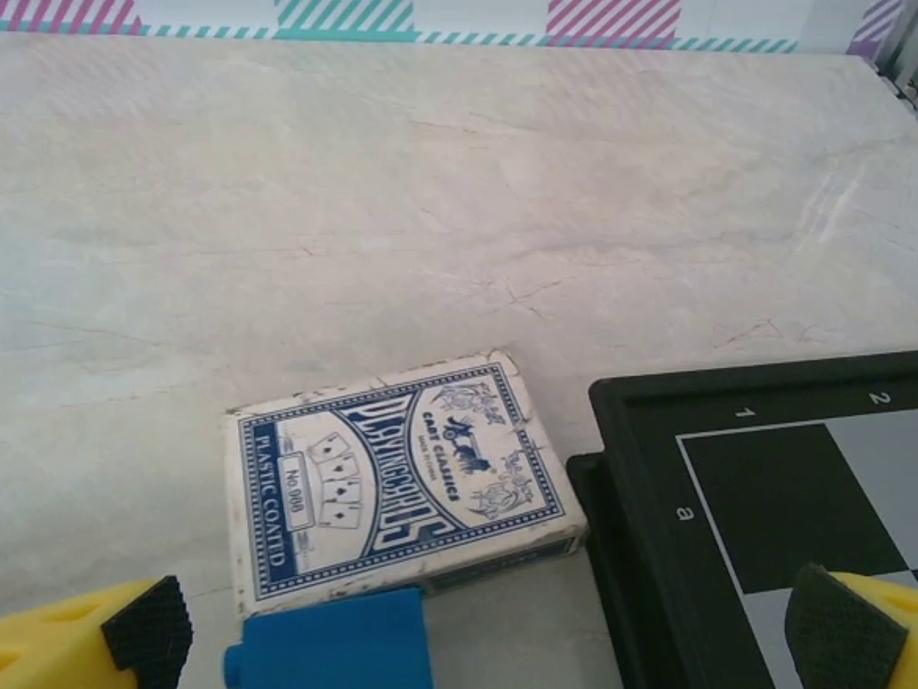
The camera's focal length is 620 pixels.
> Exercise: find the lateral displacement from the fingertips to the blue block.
My estimate is 32 mm left.
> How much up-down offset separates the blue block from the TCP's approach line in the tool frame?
Go 38 mm down.
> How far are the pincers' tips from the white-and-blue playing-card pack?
Around 79 mm to the white-and-blue playing-card pack.
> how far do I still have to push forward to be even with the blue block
17 mm from the fingertips.
